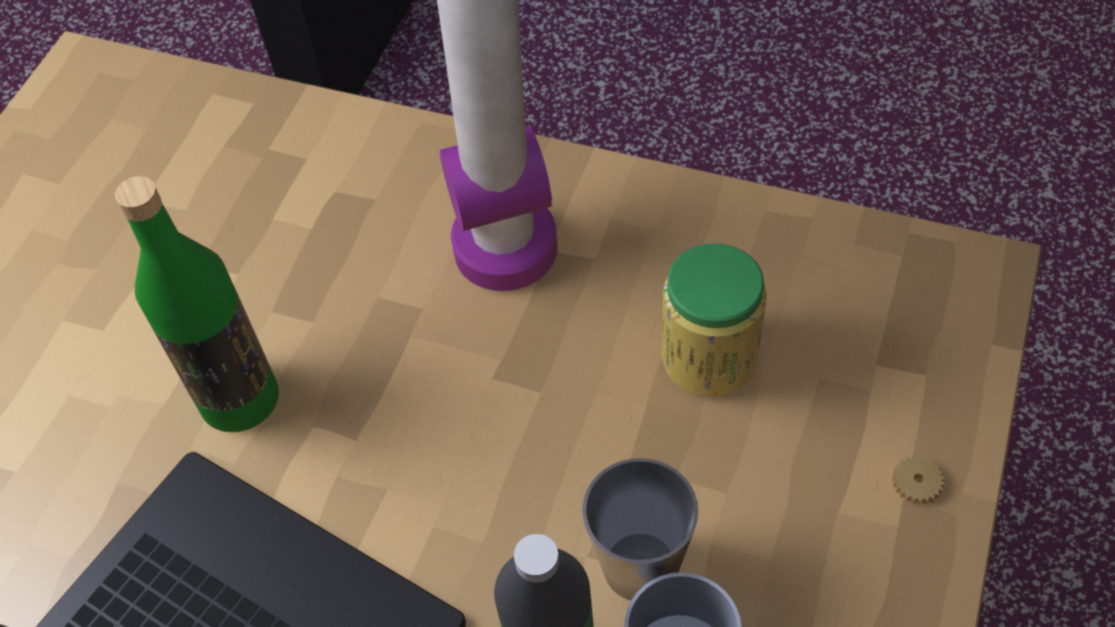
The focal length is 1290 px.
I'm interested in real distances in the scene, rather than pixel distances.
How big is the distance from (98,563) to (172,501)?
0.079m

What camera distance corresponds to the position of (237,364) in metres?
1.121

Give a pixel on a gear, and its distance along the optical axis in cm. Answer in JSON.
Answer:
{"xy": [914, 488], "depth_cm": 111.6}

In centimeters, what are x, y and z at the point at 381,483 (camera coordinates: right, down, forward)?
(-15.8, 15.2, 115.7)

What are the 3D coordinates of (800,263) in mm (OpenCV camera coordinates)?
(238, -49, 1269)

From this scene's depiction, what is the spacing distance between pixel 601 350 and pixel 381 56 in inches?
53.19

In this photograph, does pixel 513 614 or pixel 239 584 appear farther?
pixel 239 584

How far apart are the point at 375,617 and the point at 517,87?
453 millimetres

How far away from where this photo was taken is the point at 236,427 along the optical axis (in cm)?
118.8

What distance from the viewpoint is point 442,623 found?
106.7cm

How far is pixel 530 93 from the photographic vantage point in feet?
7.678

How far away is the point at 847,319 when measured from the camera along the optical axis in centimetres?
122.9

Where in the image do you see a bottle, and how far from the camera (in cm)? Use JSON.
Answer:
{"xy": [543, 587], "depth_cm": 89.3}

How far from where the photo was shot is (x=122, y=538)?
1127 mm

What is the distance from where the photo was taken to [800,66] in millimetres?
2341

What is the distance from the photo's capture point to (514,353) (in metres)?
1.227

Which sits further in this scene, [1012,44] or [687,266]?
[1012,44]

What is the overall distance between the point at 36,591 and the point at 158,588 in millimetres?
114

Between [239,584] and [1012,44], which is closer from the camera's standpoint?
[239,584]
